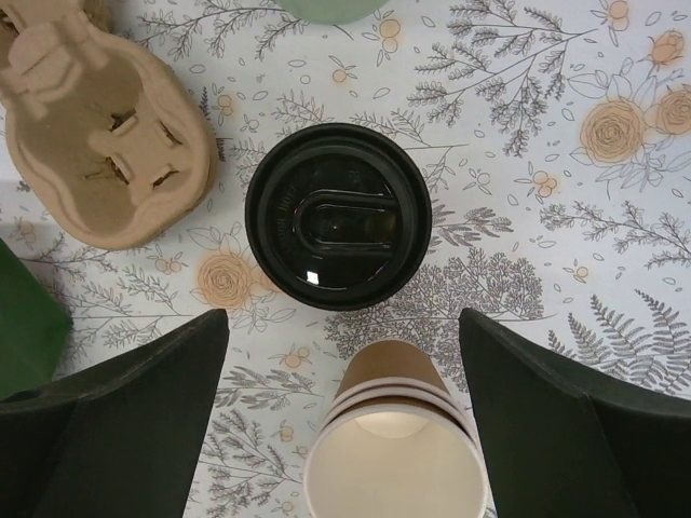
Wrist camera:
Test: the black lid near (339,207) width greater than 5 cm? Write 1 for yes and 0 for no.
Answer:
1
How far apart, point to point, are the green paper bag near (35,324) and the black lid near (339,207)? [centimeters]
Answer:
approximately 23.1 cm
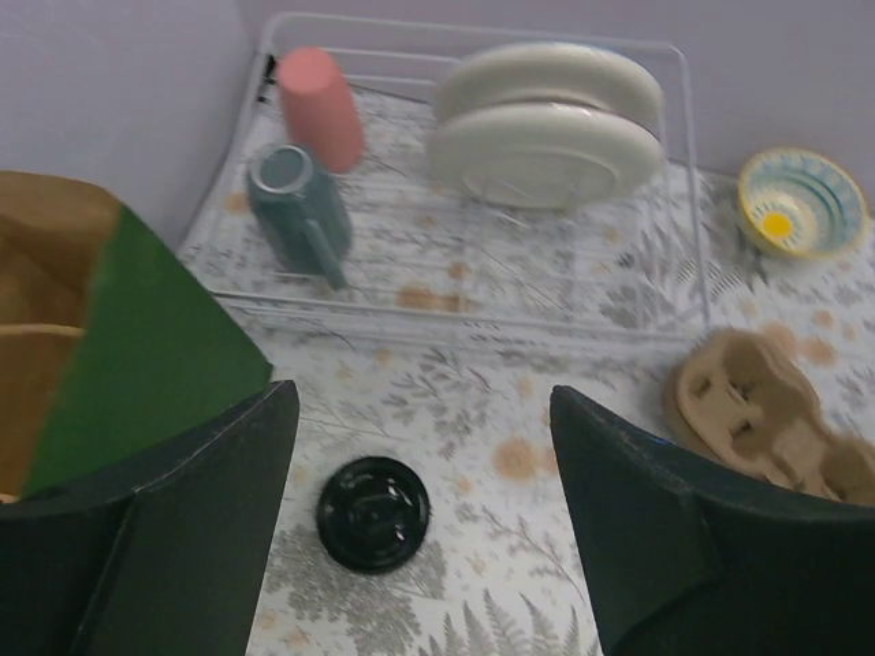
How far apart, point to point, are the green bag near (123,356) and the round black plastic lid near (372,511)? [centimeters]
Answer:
approximately 23.3 cm
